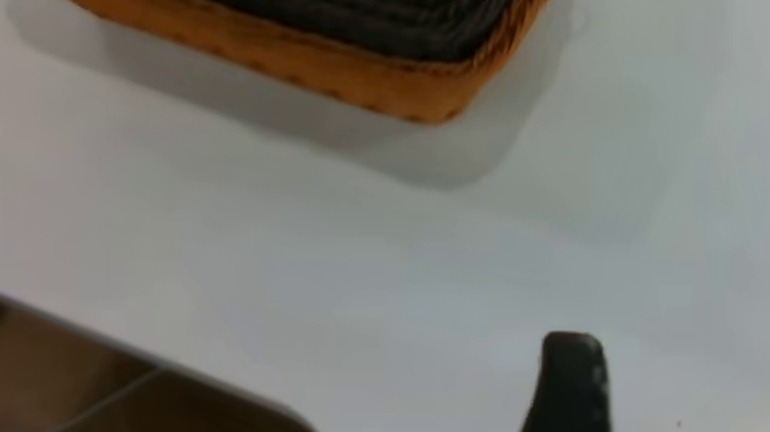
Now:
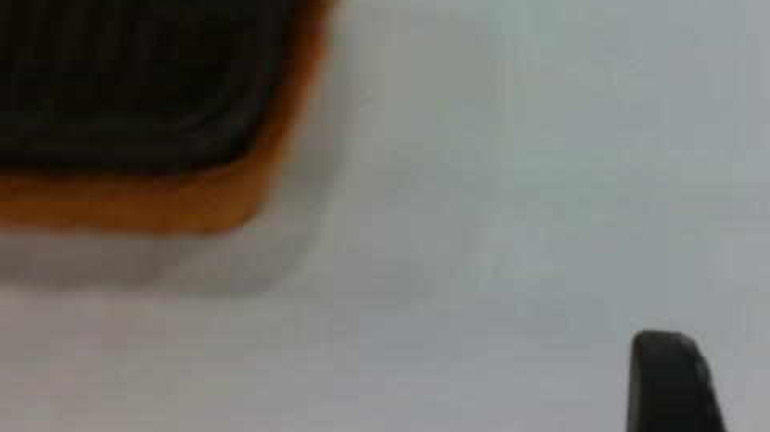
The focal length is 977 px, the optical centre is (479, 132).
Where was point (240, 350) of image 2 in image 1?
[419, 240]
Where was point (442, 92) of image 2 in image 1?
[661, 43]
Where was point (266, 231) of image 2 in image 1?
[464, 136]
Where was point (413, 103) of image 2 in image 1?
[630, 48]
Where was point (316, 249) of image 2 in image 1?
[507, 164]
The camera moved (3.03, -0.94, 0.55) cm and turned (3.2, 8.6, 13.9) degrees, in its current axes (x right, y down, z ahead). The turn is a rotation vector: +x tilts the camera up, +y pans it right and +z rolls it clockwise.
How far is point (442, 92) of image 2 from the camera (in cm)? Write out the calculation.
In image 1: (661, 43)
Lens distortion: small
With the camera's turn undone = (661, 43) rotated by (-3.2, -8.6, -13.9) degrees = (494, 76)
Disparity in x = 494 - 442 = 52 px
Pixels from centre = 494 - 479 = 15 px
Depth = (focal length * move right - pixels from centre * move ahead) / disparity = (977 * 3.03 - 15 * 0.55) / 52 = (2960.31 - 8.25) / 52 = 2952.06 / 52 = 56.8 cm
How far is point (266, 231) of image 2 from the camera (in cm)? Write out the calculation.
In image 1: (464, 136)
Lens distortion: small
With the camera's turn undone = (464, 136) rotated by (-3.2, -8.6, -13.9) degrees = (325, 212)
Disparity in x = 325 - 266 = 59 px
Pixels from centre = 325 - 479 = -154 px
Depth = (focal length * move right - pixels from centre * move ahead) / disparity = (977 * 3.03 - (-154) * 0.55) / 59 = (2960.31 - (-84.7)) / 59 = 3045.01 / 59 = 51.6 cm
